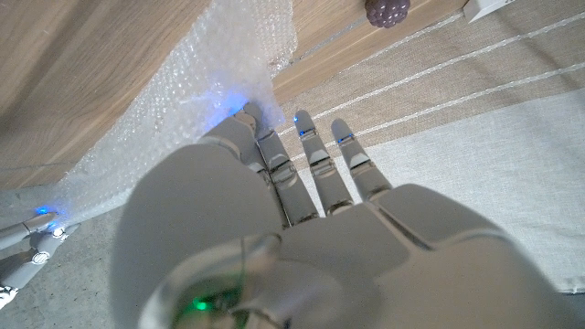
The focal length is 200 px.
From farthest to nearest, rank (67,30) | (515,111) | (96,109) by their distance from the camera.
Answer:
(515,111), (96,109), (67,30)

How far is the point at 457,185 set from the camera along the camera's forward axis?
655 mm

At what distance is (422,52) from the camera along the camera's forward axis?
624 mm

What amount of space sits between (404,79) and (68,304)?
130.0 cm

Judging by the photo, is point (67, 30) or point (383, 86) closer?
point (67, 30)

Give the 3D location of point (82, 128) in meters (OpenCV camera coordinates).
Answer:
(-0.438, -0.081, 0.433)

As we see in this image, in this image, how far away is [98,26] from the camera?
0.23m

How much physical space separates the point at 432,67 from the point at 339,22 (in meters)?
0.40

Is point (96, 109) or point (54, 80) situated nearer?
point (54, 80)

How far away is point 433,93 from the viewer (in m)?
0.63

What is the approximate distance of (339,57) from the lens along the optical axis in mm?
581

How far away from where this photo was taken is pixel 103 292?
2.462 feet

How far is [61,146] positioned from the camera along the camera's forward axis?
0.48 m

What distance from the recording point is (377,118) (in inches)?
27.73

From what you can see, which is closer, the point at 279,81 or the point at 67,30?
the point at 67,30

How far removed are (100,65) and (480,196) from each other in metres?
0.96

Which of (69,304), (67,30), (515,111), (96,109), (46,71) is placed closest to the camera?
(67,30)

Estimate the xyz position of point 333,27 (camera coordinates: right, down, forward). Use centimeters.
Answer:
(9.4, -27.2, 42.4)

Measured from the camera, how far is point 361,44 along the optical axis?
1.805 feet

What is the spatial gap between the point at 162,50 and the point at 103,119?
246 mm

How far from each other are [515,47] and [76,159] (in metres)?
1.25

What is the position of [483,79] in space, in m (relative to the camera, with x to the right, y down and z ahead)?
(0.564, -0.238, 0.585)

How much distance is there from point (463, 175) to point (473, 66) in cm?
29.9
